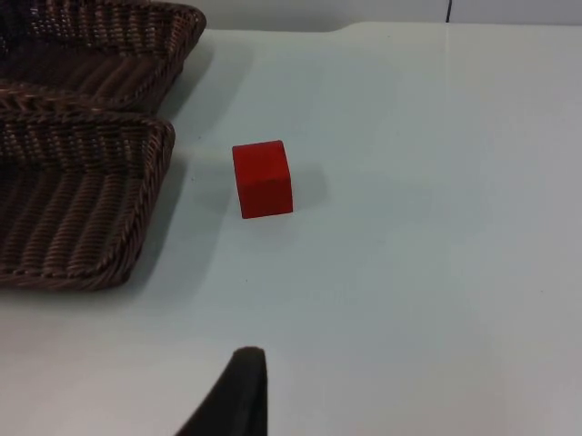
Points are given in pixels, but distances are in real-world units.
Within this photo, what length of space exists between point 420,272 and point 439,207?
7.9cm

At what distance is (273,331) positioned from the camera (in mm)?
437

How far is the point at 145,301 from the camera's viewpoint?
0.463m

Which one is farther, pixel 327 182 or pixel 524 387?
pixel 327 182

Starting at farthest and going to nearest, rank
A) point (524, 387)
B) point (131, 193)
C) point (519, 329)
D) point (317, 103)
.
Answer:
1. point (317, 103)
2. point (131, 193)
3. point (519, 329)
4. point (524, 387)

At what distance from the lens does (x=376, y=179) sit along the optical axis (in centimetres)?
54.1

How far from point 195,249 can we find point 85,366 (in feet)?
0.435

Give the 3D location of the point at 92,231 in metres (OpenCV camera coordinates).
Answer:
(-0.178, -0.002, 0.501)

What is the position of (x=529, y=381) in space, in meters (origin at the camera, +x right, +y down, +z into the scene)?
(0.171, 0.106, 0.399)

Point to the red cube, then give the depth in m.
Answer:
(263, 179), 0.477 m

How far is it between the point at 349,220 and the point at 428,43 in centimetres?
31.0

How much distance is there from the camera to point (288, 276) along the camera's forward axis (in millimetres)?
471

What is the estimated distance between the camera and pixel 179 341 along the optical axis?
17.18 inches

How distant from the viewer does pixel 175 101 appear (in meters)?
0.642

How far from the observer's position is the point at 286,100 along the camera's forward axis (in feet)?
2.069

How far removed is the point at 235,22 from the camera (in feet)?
2.495

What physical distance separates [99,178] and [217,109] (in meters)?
0.158

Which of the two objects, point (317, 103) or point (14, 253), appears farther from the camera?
point (317, 103)
